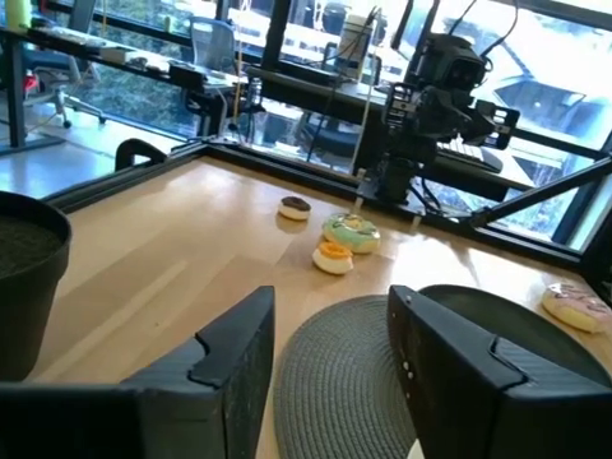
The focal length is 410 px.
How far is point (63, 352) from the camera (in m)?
0.295
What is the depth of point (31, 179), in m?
2.226
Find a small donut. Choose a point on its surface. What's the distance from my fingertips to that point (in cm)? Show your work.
Where the fingertips would meet: at (335, 306), depth ≈ 11.0 cm
Small donut: at (332, 255), depth ≈ 50.2 cm
Forward = object depth - fingertip depth = 50.2 - 11.0 = 39.2 cm
Right of the fingertips ≈ 3.3 cm
Down from the fingertips ≈ 0.7 cm
Total distance = √(forward² + right² + down²) = √(39.2² + 3.3² + 0.7²) = 39.3 cm
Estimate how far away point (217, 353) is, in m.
0.067
